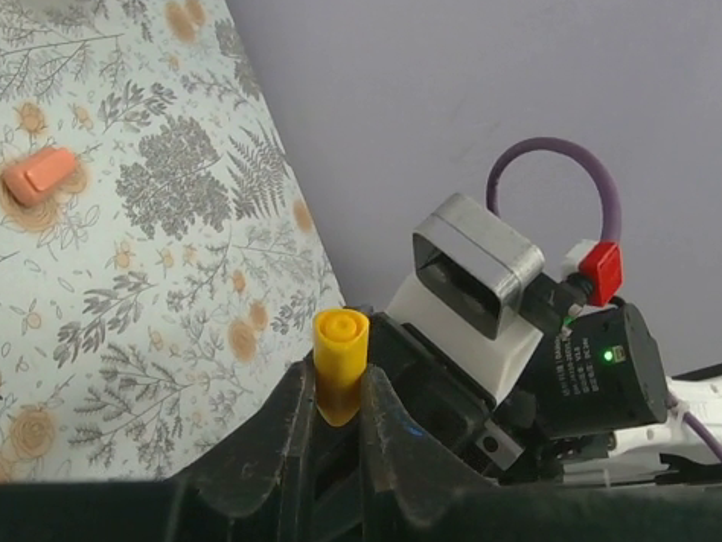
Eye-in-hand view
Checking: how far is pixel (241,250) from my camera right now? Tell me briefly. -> Pixel (241,250) has a depth from the camera of 0.561 meters.
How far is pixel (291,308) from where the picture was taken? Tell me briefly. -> Pixel (291,308) sits 0.621 meters from the camera.
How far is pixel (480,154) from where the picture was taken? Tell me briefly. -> Relative to the camera, pixel (480,154) sits at a depth of 0.688 meters.
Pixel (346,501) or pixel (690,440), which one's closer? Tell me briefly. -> Out of pixel (690,440) and pixel (346,501), closest to the camera is pixel (346,501).
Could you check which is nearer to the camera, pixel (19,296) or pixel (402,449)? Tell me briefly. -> Looking at pixel (19,296) and pixel (402,449), what sits nearer the lens is pixel (402,449).
